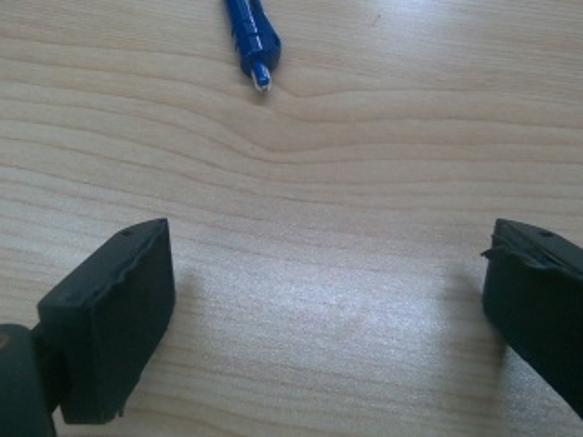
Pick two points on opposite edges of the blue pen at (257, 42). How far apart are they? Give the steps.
Real span ≈ 1.4 cm
Opposite edges: (238, 47), (277, 38)
Apparent span = √((277 - 238)² + (47 - 38)²) = 40 px
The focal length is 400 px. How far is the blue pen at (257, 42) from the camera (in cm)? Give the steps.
Depth = focal length × real span / apparent span = 400 × 1.4 / 40 = 14.0 cm
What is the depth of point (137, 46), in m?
0.151
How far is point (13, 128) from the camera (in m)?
0.131
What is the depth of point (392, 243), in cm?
11.2
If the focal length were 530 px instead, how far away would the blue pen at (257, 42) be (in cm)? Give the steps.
Depth = focal length × real span / apparent span = 530 × 1.4 / 40 = 18.6 cm
